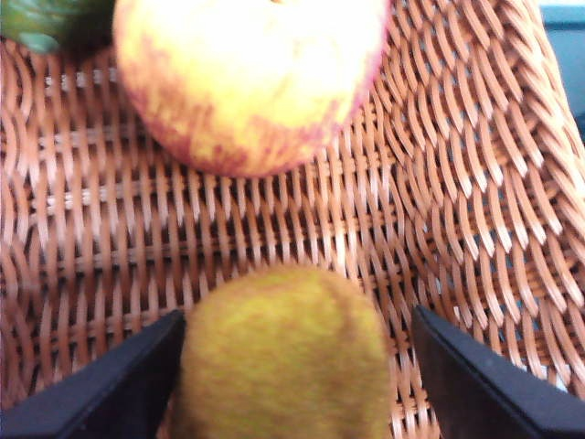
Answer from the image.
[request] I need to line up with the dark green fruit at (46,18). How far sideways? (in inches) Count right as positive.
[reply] -2.8
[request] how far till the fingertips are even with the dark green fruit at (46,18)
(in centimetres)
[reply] 2.4
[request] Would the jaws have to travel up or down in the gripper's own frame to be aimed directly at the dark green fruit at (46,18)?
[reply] up
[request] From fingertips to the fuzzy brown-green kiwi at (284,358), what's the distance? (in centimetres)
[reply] 3.4
